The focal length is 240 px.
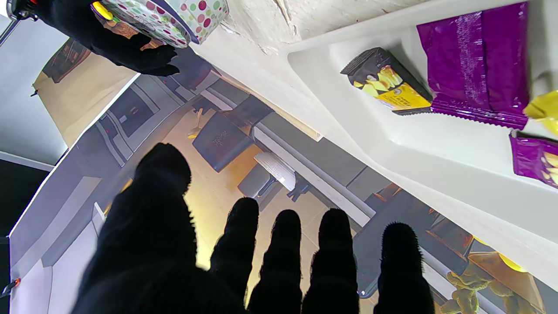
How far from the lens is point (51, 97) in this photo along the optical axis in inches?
103.07

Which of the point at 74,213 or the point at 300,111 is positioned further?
the point at 74,213

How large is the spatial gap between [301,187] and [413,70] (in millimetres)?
404

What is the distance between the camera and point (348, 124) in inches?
12.29

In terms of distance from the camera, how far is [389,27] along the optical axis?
0.412 ft

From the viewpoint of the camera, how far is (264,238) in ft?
1.81

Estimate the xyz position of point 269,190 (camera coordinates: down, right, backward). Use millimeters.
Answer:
(72, 0, -598)

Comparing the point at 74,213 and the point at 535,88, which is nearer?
the point at 535,88

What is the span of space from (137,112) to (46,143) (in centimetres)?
309.5

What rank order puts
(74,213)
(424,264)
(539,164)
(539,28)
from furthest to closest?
(74,213) → (424,264) → (539,164) → (539,28)

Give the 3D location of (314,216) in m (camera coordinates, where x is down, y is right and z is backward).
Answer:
(0.120, 0.100, -0.528)

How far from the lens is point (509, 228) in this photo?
31.0 cm

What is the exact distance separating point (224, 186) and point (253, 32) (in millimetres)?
400

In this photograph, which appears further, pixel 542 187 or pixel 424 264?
pixel 424 264

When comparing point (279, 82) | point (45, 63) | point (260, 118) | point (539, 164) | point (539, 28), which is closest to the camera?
point (539, 28)

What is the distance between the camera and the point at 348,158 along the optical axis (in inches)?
22.15

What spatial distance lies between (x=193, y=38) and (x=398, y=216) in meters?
0.50

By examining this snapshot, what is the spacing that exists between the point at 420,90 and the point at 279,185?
1.408 ft

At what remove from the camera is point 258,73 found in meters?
0.58

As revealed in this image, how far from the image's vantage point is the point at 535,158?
0.17m

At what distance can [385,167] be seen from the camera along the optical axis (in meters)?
0.33

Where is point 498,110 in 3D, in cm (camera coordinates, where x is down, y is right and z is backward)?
(-3.1, 13.9, -14.3)

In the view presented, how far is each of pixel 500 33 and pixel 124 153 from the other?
102.8 cm
